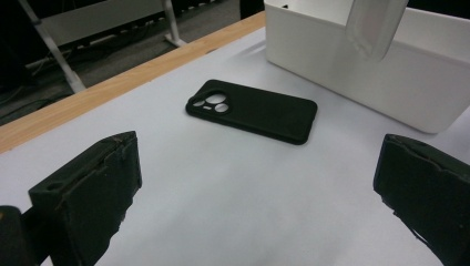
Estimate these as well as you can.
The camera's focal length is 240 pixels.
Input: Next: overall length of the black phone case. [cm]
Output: 15.6
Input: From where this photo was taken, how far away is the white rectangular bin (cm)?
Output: 25.4
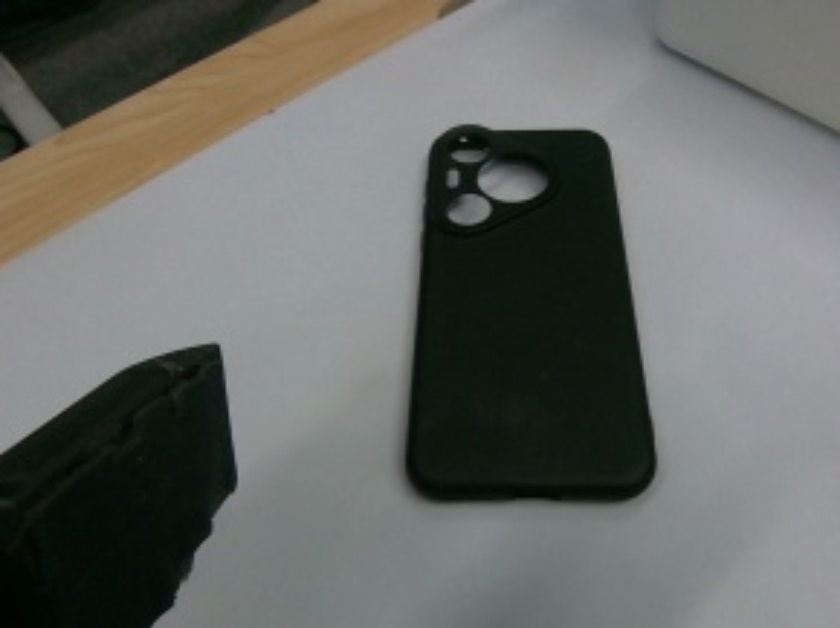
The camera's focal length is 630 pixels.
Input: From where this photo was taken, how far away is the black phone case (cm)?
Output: 19.9
